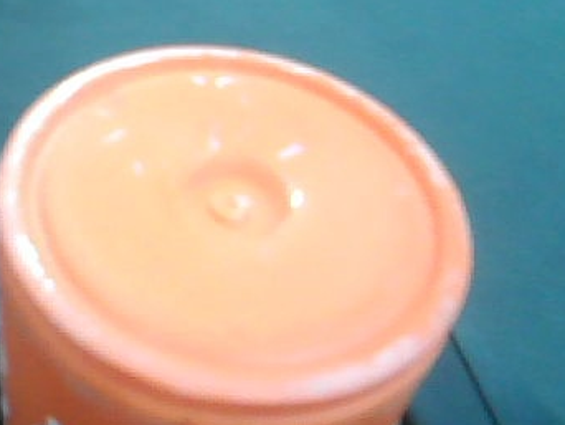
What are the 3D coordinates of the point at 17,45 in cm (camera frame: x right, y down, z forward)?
(-23.4, -14.6, 69.1)

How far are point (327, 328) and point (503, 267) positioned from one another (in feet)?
1.824

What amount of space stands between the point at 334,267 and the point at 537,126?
0.713m

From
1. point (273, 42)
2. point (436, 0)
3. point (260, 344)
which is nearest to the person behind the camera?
point (260, 344)

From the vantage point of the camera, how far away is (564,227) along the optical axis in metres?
0.668

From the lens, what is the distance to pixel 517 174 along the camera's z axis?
0.705 meters

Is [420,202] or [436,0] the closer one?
[420,202]

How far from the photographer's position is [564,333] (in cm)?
58.6

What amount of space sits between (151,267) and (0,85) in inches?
24.07

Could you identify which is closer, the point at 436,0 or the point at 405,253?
the point at 405,253

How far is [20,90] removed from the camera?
647mm

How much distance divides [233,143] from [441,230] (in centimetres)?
2.5

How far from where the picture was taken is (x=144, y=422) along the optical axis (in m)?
0.083

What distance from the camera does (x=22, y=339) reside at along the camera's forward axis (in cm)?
8.5

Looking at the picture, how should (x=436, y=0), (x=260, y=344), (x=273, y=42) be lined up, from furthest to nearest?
(x=436, y=0) > (x=273, y=42) > (x=260, y=344)

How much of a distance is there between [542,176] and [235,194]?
0.656 meters

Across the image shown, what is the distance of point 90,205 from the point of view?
0.087 meters

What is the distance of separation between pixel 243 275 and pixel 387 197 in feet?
0.065

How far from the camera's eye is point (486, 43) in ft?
2.806

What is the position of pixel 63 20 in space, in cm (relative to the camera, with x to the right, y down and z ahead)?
(-20.4, -17.8, 73.4)

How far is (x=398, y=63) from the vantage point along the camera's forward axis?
2.606 ft

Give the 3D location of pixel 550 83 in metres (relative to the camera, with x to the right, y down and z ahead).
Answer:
(0.256, -0.126, 0.823)

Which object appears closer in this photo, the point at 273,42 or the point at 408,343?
the point at 408,343
